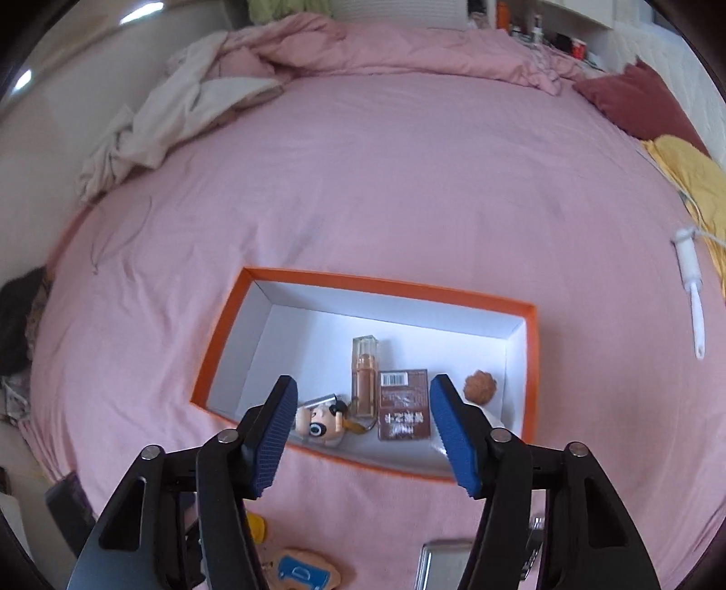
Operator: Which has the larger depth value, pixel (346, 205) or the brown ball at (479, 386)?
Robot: pixel (346, 205)
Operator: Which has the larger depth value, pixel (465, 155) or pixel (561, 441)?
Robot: pixel (465, 155)
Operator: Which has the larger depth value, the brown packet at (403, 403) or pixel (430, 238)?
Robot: pixel (430, 238)
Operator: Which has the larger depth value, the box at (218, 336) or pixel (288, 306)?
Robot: pixel (288, 306)
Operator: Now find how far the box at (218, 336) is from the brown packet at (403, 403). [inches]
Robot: 6.1
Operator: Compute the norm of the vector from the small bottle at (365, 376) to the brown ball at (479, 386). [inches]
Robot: 3.6
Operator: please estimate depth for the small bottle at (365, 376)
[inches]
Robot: 8.5
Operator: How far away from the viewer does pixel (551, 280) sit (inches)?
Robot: 9.6
